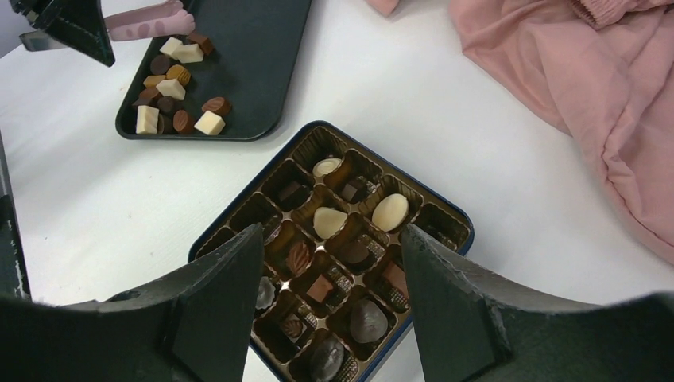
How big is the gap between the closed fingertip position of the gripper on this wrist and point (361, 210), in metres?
0.153

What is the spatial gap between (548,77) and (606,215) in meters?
0.130

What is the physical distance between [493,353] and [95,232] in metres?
0.475

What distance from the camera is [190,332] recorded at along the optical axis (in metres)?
0.073

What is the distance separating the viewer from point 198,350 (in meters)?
0.077

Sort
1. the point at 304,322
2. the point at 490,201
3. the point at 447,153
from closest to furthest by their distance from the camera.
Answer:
1. the point at 304,322
2. the point at 490,201
3. the point at 447,153

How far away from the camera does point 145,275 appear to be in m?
0.373

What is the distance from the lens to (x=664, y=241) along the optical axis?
24.3cm

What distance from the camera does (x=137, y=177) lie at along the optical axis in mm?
433

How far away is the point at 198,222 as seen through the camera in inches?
15.11

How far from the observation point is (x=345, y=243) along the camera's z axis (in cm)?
30.8

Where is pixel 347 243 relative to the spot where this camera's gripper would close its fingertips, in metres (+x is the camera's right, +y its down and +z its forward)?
(0.013, 0.030, 0.162)

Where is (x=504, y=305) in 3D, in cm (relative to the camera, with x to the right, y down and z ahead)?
(3.1, 2.1, 6.3)

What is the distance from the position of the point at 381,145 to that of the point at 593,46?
20.4 cm

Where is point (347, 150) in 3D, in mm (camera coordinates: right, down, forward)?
(11, -38, 315)

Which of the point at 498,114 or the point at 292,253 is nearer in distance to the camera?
the point at 292,253

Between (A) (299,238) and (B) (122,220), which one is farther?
(B) (122,220)

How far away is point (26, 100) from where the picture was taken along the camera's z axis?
558 millimetres

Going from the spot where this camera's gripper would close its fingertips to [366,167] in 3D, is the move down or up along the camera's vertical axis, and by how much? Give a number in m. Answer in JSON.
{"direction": "up", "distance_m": 0.040}

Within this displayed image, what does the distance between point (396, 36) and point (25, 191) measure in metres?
0.541

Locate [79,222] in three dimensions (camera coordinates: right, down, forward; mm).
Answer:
(-319, 38, 426)

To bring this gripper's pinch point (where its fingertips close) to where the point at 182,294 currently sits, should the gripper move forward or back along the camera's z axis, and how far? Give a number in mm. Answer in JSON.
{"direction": "back", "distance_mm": 74}

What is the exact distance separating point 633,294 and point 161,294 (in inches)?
13.02

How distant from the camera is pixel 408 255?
131mm

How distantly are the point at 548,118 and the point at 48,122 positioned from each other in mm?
676

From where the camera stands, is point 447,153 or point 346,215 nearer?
point 346,215

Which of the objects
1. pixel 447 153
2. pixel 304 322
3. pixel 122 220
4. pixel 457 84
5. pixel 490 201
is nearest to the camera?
pixel 304 322
